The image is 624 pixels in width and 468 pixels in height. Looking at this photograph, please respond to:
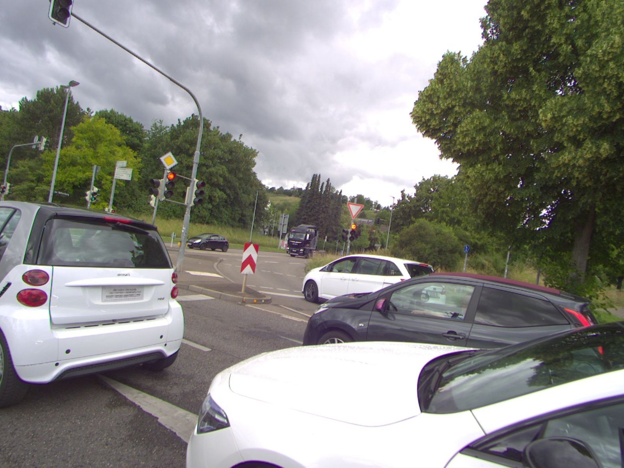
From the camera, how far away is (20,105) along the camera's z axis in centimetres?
4964

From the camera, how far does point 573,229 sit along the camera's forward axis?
11.6 meters

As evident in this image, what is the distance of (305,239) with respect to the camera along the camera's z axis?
146ft

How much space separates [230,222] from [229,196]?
23.4 ft

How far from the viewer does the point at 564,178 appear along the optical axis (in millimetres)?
9779

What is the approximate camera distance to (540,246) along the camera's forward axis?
11.9 meters

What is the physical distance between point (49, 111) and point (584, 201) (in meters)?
57.2

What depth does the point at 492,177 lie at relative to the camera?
1012 cm

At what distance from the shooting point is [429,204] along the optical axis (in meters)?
42.4

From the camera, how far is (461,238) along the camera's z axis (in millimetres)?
31845

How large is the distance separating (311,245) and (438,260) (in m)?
21.1

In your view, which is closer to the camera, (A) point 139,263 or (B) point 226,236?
(A) point 139,263

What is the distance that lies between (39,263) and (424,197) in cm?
4326

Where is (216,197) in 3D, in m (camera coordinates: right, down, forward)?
(-14.28, -5.16, 57.36)

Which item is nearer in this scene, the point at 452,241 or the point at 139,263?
the point at 139,263

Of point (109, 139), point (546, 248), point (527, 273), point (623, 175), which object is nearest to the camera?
point (623, 175)

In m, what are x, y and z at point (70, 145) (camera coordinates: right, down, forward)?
(-30.87, -10.87, 49.28)

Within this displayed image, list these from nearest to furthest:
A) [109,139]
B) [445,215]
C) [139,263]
[139,263]
[445,215]
[109,139]

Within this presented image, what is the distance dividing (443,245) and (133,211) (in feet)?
136

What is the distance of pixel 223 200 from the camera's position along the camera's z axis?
197ft

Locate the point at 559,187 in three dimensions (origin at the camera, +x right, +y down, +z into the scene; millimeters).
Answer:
(6624, -1192, 10354)

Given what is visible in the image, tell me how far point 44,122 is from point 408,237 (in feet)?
155

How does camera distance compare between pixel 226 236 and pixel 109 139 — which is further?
pixel 226 236
